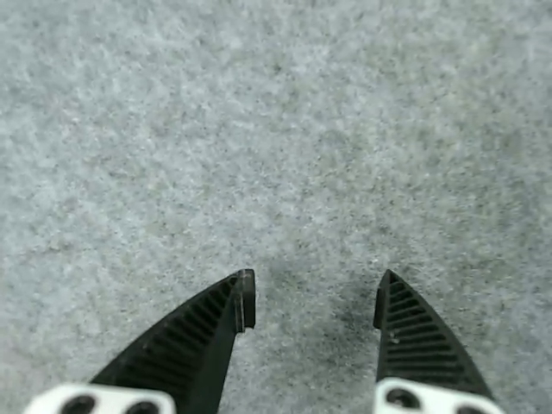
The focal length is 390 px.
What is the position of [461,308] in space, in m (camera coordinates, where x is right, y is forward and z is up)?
(0.063, 0.128, -0.034)

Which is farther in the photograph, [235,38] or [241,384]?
[241,384]

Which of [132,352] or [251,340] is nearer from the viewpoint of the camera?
[132,352]

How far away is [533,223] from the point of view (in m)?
0.12

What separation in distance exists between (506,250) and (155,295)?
11.4 centimetres

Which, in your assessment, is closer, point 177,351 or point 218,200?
point 177,351

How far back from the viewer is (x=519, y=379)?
132 millimetres

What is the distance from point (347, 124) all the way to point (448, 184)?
3.6 cm

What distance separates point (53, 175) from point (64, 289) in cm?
4.0

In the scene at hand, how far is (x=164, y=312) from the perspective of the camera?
136 millimetres

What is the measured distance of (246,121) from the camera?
11.9 cm

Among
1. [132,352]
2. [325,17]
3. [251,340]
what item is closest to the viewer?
[132,352]

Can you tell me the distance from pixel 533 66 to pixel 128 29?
11.6cm

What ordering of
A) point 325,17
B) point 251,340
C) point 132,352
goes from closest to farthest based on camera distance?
1. point 132,352
2. point 325,17
3. point 251,340

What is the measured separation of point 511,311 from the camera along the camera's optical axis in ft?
0.42

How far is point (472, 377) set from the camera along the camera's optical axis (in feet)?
0.25

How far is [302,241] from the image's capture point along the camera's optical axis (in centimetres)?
12.6

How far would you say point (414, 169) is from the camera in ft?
0.39

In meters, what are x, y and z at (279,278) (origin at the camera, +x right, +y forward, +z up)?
(0.004, 0.130, -0.025)

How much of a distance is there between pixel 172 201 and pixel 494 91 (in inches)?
4.00

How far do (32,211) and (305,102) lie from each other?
0.10 metres

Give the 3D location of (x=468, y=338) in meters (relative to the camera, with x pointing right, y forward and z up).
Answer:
(0.066, 0.130, -0.044)

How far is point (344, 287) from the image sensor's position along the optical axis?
0.13m
